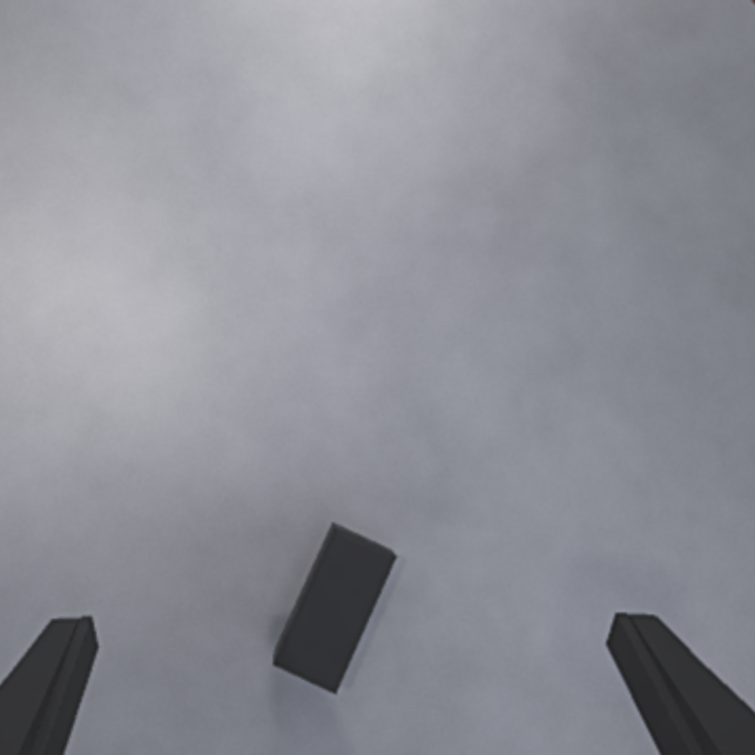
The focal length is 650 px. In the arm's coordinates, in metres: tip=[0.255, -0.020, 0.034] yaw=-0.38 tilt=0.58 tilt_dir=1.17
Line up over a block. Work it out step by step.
Block: pixel (334, 609)
Where the gripper would land: (329, 551)
Offset right in the picture ≈ 0.002 m
Offset up in the picture ≈ -0.019 m
Picture right, in the arm's axes = (cos(yaw), sin(yaw)) = (cos(-0.38), sin(-0.38)) = (0.929, -0.371)
Picture up, in the arm's axes = (-sin(yaw), cos(yaw)) = (0.371, 0.929)
Move = offset right × picture right + offset up × picture up = 0.002 × (0.929, -0.371) + (-0.019) × (0.371, 0.929) = (-0.005, -0.018) m
Target = tip + move = (0.255, -0.020) + (-0.005, -0.018) = (0.250, -0.038) m
Length of the move = √((-0.005)² + (-0.018)²) = 0.019 m
Lined up before the move (within 0.02 m)? 0.019 < 0.02, so yes
